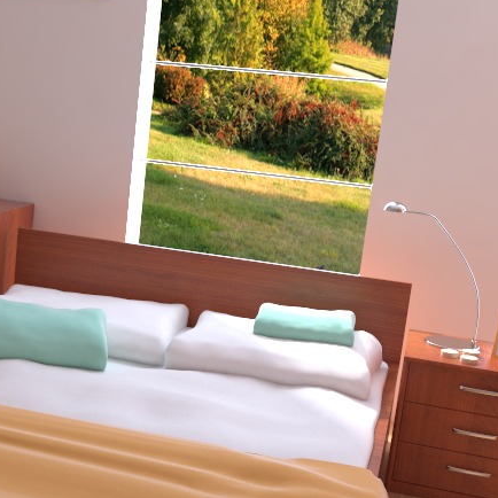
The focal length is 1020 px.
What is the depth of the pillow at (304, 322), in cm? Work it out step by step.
Edge pixels: (255, 317), (353, 329)
True size ≈ 31.8 cm
Size in pixels = √((353 - 255)² + (329 - 317)²) = 99 px
Depth = focal length · true size / size in pixels = 1020 · 31.8 / 99 = 327.6 cm
